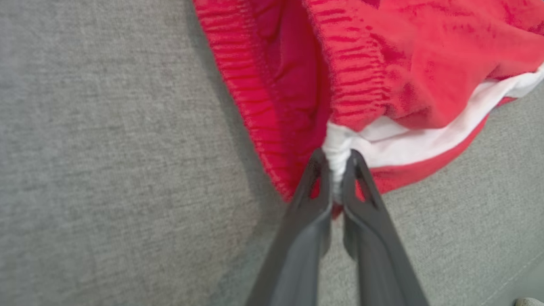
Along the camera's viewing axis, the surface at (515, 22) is 208 millimeters out.
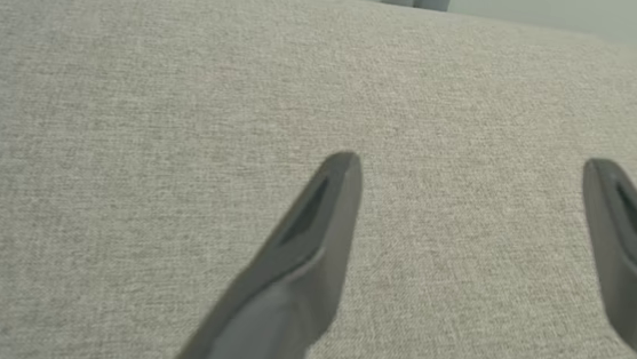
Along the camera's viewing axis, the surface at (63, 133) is 215 millimeters out.
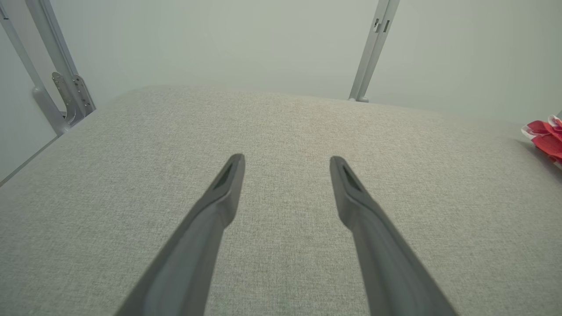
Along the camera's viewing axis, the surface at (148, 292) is 48 millimeters out.
